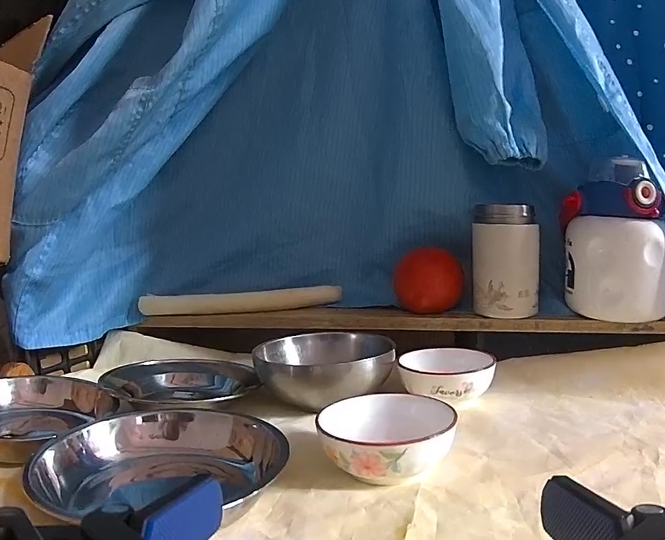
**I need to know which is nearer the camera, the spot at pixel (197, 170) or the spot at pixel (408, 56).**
the spot at pixel (408, 56)

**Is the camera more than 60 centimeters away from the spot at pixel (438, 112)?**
no

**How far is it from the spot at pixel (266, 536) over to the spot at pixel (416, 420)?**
14.0 centimeters

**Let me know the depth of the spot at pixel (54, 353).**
50.0 centimeters

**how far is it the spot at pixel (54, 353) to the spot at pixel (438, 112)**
48.9 centimeters

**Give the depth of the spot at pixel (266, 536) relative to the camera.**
22.3 centimeters

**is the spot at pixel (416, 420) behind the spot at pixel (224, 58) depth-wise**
no

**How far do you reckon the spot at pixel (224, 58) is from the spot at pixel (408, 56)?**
18.9 centimeters

